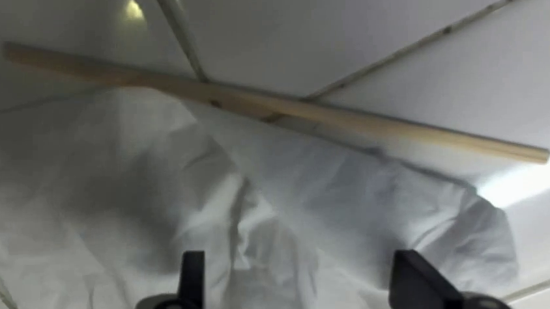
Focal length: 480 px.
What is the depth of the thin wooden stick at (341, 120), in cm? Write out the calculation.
Actual size ≈ 18.2 cm
Edge pixels: (3, 54), (547, 161)
Size in the image = √((547 - 3)² + (161 - 54)²) = 554 px
Distance from the camera = focal length · actual size / size in the image = 480 · 18.2 / 554 = 15.8 cm
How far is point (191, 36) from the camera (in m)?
0.145
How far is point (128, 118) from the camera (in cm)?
15.7
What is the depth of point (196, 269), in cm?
14.6
